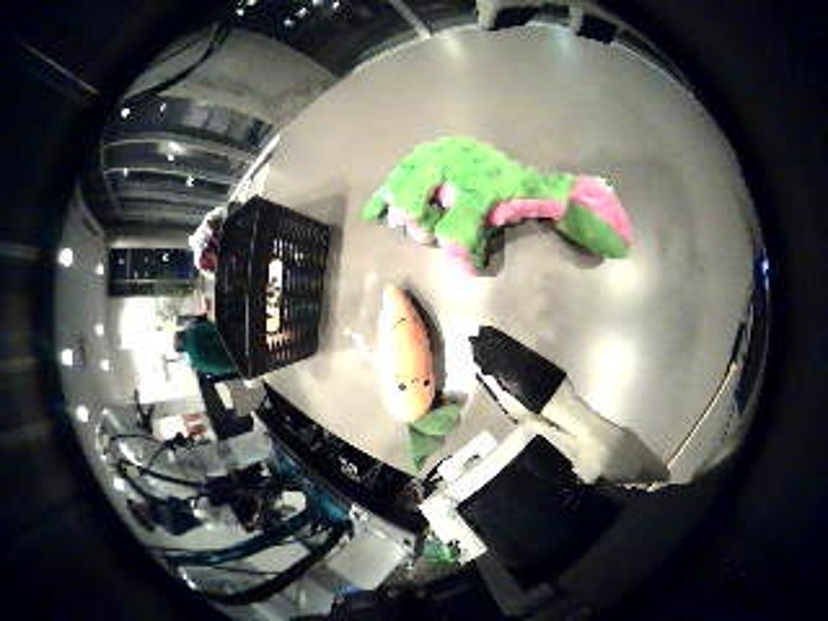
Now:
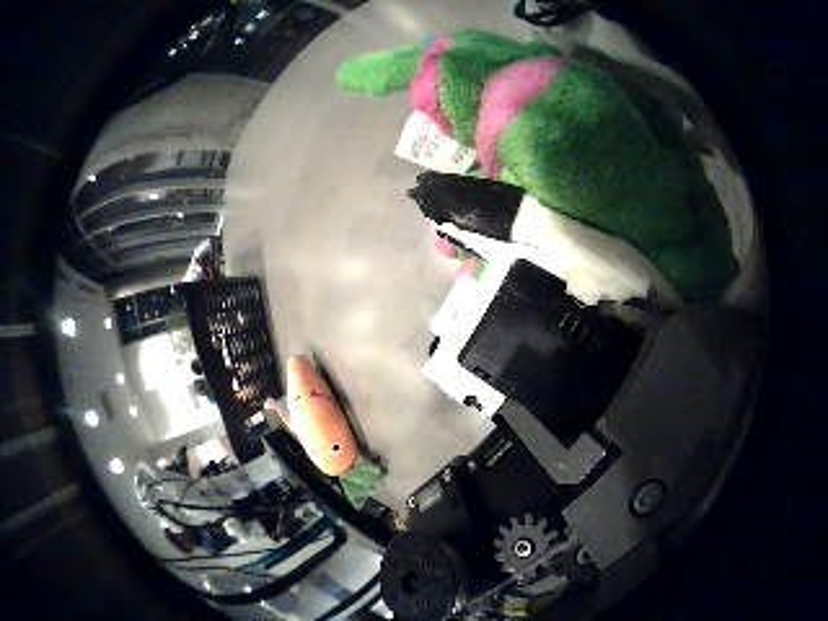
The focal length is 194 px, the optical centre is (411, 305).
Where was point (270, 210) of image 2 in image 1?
[370, 166]
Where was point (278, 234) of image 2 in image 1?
[381, 185]
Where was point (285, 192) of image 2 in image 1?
[400, 154]
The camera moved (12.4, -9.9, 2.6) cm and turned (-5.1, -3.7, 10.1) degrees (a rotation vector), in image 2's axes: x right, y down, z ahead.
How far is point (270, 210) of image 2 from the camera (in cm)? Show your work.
In image 1: (370, 166)
Lens distortion: too large to triangulate
Estimated depth ≈ 24.0 cm
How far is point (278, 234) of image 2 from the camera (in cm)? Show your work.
In image 1: (381, 185)
Lens distortion: too large to triangulate
Estimated depth ≈ 23.1 cm
